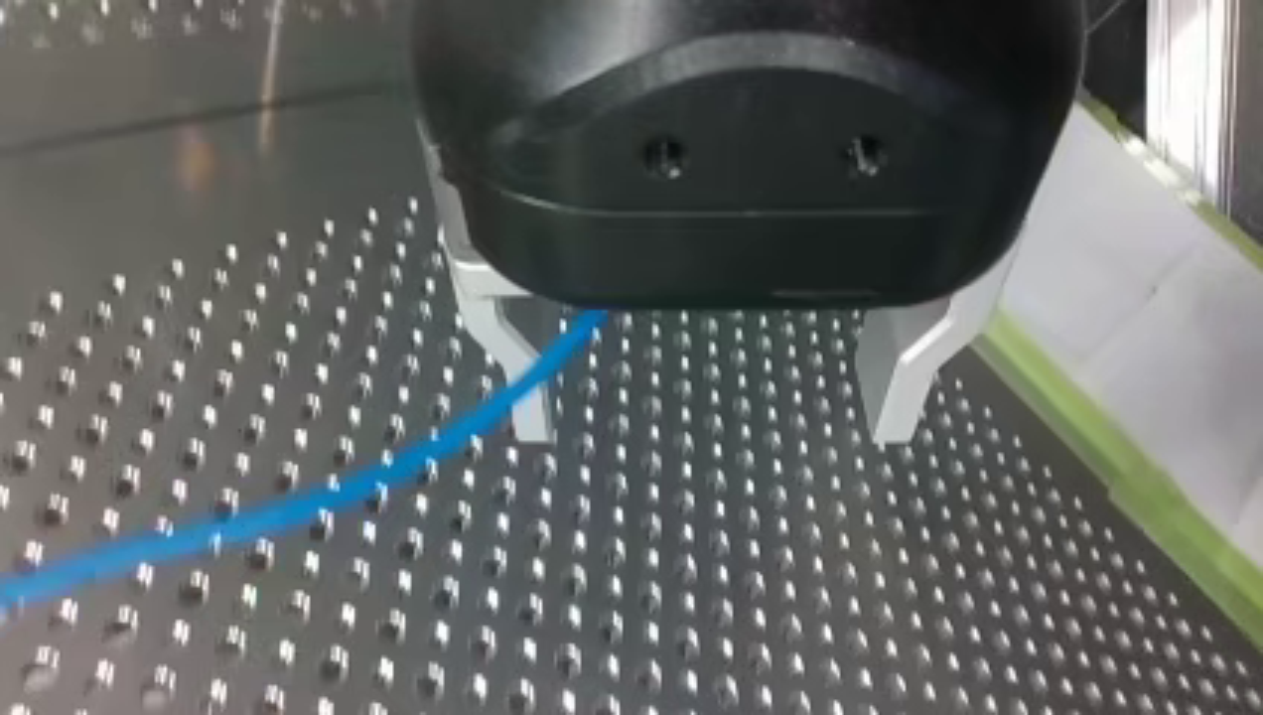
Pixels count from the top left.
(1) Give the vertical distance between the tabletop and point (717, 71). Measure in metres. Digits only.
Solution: 0.234
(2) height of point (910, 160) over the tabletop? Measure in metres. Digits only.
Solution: 0.233
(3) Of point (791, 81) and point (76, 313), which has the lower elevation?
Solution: point (76, 313)
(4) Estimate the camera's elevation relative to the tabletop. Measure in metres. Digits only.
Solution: 0.269
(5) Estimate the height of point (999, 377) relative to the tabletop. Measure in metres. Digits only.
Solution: 0.000
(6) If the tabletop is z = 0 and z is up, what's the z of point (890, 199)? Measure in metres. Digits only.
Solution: 0.229
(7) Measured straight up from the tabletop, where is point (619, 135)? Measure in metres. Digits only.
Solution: 0.225
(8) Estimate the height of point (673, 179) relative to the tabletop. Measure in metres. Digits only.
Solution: 0.223
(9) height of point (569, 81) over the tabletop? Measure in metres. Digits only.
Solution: 0.228
